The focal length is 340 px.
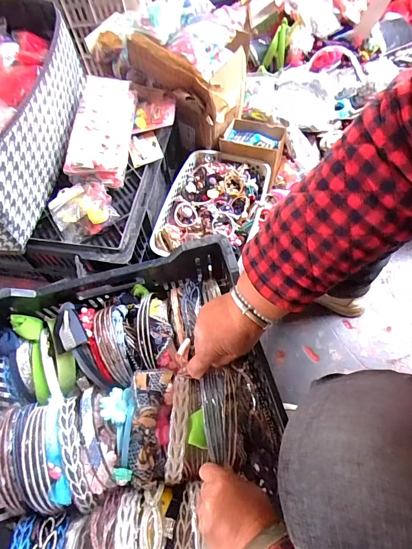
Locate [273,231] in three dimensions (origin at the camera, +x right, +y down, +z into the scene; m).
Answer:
(0.069, -0.043, 0.343)

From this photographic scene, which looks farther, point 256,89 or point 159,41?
point 256,89

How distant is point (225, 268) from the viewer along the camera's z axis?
546 mm

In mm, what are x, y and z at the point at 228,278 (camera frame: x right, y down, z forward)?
(36, 6, 548)

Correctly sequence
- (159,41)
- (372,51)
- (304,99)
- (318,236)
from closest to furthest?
1. (318,236)
2. (159,41)
3. (304,99)
4. (372,51)

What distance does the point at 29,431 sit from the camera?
45.7 centimetres

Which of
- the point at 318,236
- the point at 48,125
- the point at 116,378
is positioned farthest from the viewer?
the point at 48,125

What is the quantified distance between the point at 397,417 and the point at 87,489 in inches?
15.92

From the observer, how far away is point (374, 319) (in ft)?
2.25

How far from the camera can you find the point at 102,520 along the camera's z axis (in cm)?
42.7

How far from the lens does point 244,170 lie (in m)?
0.76

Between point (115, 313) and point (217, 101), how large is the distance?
18.75 inches

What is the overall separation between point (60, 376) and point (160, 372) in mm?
151

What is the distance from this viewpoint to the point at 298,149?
0.83 m

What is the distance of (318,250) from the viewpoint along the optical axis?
31.1cm

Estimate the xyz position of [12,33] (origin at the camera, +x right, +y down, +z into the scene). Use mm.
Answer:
(-361, -449, 632)

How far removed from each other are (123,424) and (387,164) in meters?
0.43

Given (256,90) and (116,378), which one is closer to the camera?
(116,378)

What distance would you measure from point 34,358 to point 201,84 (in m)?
0.58

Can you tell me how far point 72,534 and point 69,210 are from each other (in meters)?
0.47

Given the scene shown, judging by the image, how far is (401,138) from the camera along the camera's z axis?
245mm

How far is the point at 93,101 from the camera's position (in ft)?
2.08

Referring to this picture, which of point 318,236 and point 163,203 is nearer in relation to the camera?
point 318,236
